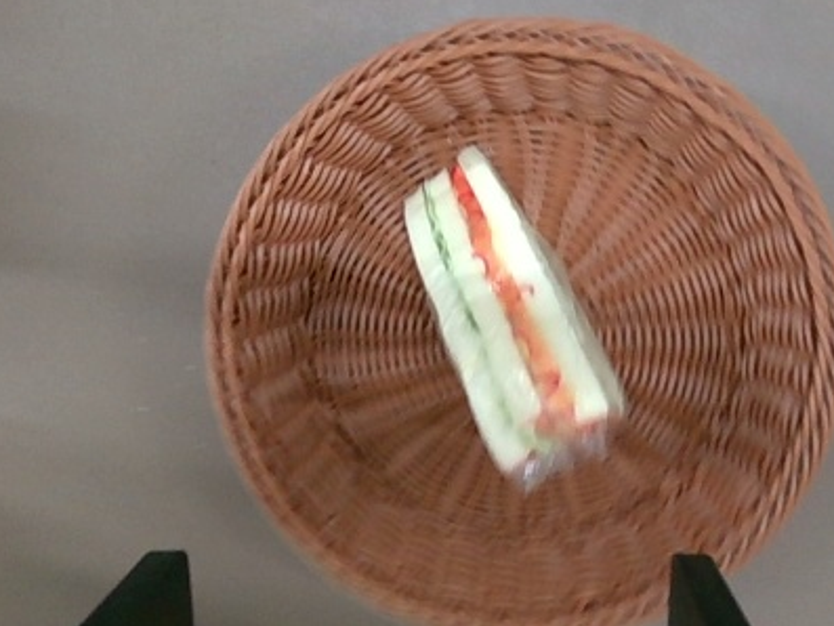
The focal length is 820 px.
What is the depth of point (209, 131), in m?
0.413
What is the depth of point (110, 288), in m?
0.429
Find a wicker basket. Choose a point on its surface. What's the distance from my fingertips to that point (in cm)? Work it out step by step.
Where the fingertips would meet: pixel (436, 566), depth ≈ 16.3 cm
Wicker basket: pixel (681, 211), depth ≈ 39.8 cm
Forward = object depth − fingertip depth = 39.8 − 16.3 = 23.5 cm
Right of the fingertips ≈ 10.2 cm
Down from the fingertips ≈ -9.8 cm
Straight-line distance = √(forward² + right² + down²) = √(23.5² + 10.2² + (-9.8)²) = 27.4 cm
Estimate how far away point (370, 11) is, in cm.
40.0
